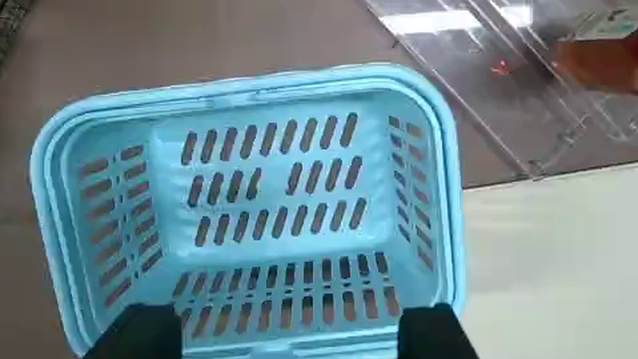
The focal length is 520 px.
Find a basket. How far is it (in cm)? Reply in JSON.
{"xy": [283, 206], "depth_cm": 57.2}
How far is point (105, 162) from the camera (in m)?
0.468
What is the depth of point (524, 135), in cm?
55.9
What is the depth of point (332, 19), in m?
0.540
